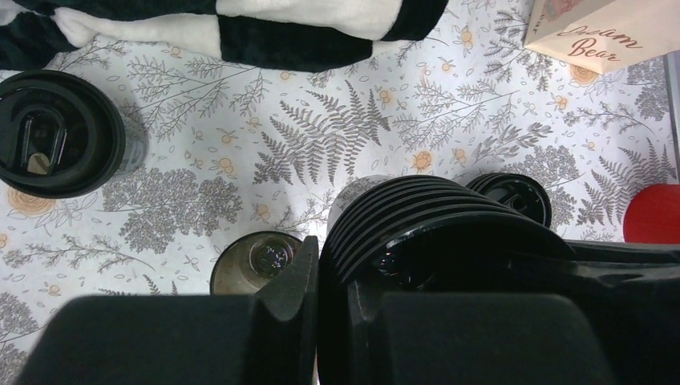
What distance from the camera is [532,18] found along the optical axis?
39.2cm

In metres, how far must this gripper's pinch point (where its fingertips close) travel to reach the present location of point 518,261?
0.071

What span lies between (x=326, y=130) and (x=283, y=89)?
0.061 meters

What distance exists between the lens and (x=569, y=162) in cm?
41.7

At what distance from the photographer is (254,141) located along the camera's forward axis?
35.4 cm

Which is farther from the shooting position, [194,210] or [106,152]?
[194,210]

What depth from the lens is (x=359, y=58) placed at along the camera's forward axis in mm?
352

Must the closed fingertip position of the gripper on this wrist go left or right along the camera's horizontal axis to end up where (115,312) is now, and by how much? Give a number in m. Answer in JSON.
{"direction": "left", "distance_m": 0.020}

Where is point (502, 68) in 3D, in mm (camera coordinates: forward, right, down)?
(394, 185, -147)

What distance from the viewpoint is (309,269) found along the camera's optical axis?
0.337 ft

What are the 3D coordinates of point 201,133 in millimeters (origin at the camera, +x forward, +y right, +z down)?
(345, -140, -63)

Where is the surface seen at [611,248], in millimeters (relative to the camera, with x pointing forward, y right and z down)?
(117, 93, 18)

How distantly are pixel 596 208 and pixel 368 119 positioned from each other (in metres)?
0.312

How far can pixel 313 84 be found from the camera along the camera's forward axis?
36.0 centimetres

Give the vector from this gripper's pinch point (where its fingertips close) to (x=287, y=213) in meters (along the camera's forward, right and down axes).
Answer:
(0.215, -0.055, 0.000)

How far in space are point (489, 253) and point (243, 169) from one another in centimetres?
28.2

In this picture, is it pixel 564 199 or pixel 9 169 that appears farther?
pixel 564 199

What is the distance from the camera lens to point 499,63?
0.393 meters

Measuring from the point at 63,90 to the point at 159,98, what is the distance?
0.112 m

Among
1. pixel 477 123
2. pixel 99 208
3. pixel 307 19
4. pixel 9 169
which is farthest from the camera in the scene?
pixel 477 123

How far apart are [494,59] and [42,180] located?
43.4 centimetres

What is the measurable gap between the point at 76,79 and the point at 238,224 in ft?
0.592

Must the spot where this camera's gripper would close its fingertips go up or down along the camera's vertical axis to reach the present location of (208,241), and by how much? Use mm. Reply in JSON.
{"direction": "down", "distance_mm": 27}

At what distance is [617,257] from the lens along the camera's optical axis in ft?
0.359

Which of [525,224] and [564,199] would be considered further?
[564,199]

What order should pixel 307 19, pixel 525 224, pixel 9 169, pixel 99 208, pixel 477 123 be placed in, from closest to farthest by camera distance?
pixel 525 224 → pixel 9 169 → pixel 307 19 → pixel 99 208 → pixel 477 123

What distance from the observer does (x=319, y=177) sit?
36.8cm
